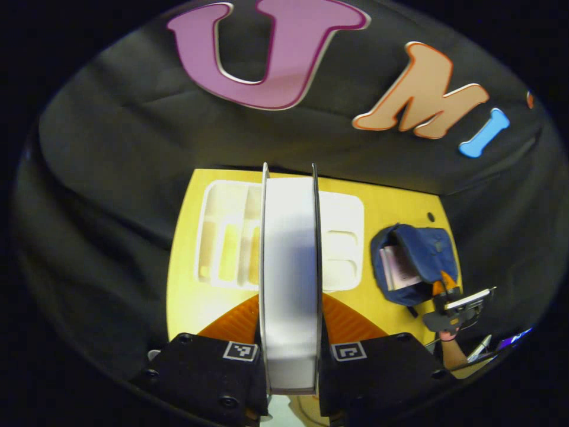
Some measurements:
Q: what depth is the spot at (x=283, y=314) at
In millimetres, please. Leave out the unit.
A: 93
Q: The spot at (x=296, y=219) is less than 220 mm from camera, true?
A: yep
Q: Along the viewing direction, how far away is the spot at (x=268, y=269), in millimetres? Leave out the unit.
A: 106
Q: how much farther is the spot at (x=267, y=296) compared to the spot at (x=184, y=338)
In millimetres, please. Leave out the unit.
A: 33
